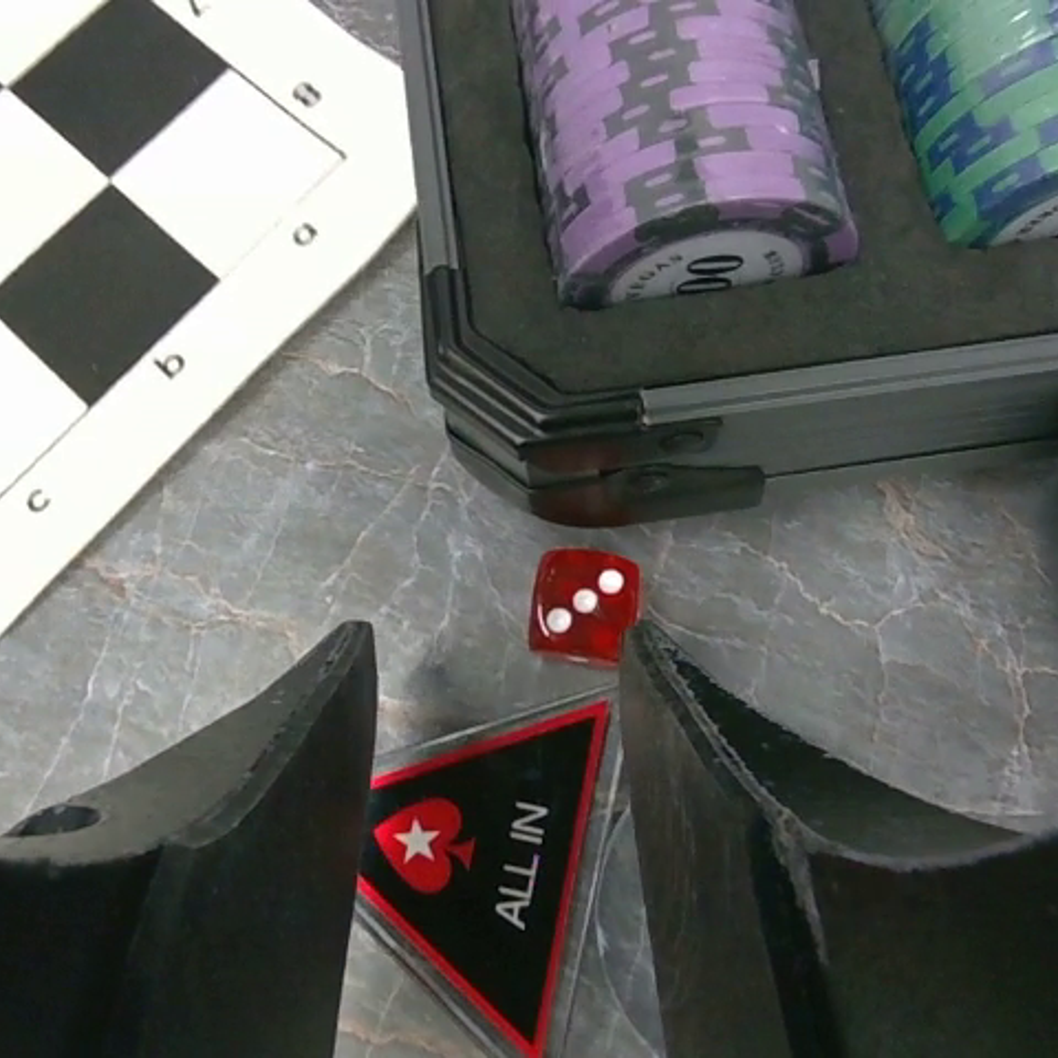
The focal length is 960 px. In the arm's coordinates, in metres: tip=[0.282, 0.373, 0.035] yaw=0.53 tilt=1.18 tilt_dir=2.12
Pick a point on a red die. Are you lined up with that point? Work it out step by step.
Red die: pixel (585, 596)
Where the gripper would land if it went straight down: (505, 662)
Gap right in the picture ≈ 0.014 m
Gap up in the picture ≈ 0.010 m
Picture right, in the arm's axes = (cos(yaw), sin(yaw)) = (cos(0.53), sin(0.53)) = (0.863, 0.506)
Picture up, in the arm's axes = (-sin(yaw), cos(yaw)) = (-0.506, 0.863)
Move = gap right × picture right + gap up × picture up = 0.014 × (0.863, 0.506) + 0.010 × (-0.506, 0.863) = (0.007, 0.016) m
Goal = tip + move = (0.282, 0.373) + (0.007, 0.016) = (0.289, 0.389) m
Length of the move = √(0.007² + 0.016²) = 0.017 m
Lined up (within 0.02 m)? 0.017 < 0.02, so yes
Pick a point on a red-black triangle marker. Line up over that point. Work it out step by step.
Red-black triangle marker: pixel (474, 810)
Where the gripper would land if it went straight down: (505, 662)
Gap right in the picture ≈ -0.005 m
Gap up in the picture ≈ -0.026 m
Picture right, in the arm's axes = (cos(yaw), sin(yaw)) = (cos(0.53), sin(0.53)) = (0.863, 0.506)
Picture up, in the arm's axes = (-sin(yaw), cos(yaw)) = (-0.506, 0.863)
Move = gap right × picture right + gap up × picture up = -0.005 × (0.863, 0.506) + (-0.026) × (-0.506, 0.863) = (0.009, -0.025) m
Goal = tip + move = (0.282, 0.373) + (0.009, -0.025) = (0.291, 0.348) m
Length of the move = √(0.009² + (-0.025)²) = 0.027 m
Already lined up (within 0.02 m)? 0.027 ≥ 0.02, so no
